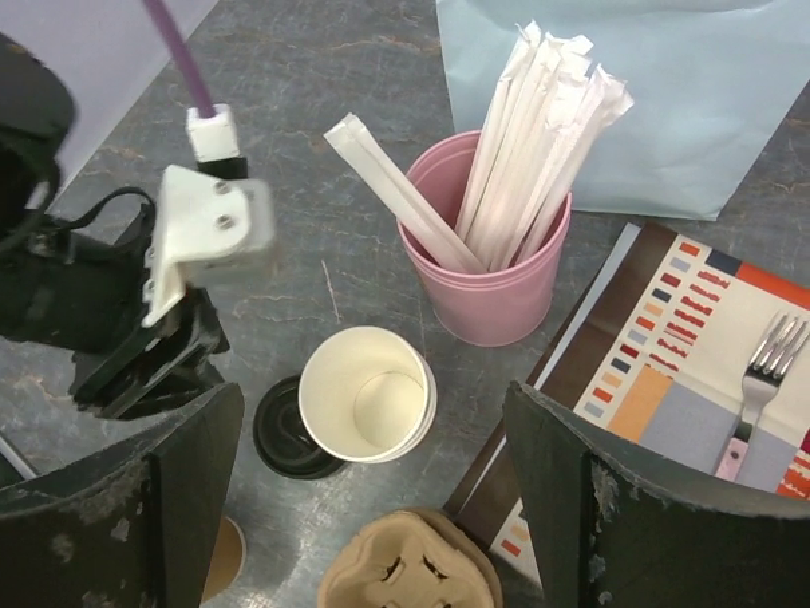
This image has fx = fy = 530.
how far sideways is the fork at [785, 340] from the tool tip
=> Right by 12.3 in.
